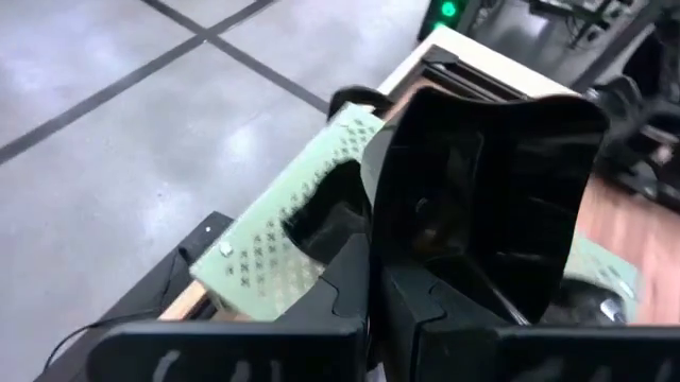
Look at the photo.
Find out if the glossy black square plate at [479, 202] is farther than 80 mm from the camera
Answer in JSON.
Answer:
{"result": true}
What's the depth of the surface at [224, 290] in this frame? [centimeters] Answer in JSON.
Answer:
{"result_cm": 25.0}
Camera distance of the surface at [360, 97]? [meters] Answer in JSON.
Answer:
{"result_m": 0.541}
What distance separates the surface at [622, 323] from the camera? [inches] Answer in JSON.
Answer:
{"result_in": 10.5}
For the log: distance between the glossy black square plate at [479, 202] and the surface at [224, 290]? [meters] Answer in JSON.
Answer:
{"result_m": 0.192}
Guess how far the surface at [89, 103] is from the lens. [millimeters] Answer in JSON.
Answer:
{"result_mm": 1515}
